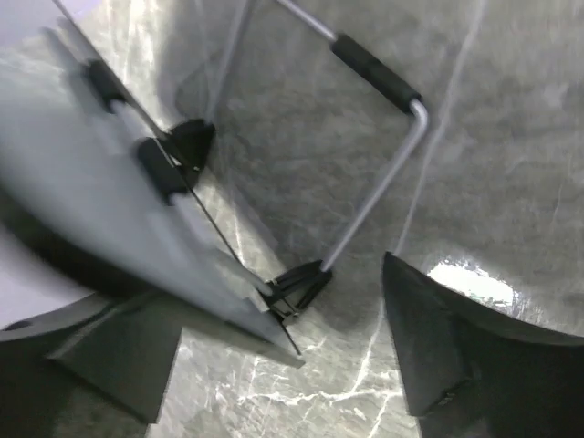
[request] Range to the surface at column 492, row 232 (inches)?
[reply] Approx. 5.7 inches.
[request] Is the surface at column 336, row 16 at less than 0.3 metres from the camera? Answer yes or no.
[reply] Yes.
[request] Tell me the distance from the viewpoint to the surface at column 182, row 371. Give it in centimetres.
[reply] Approx. 43.8 centimetres.
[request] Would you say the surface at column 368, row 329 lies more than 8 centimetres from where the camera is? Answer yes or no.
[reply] Yes.
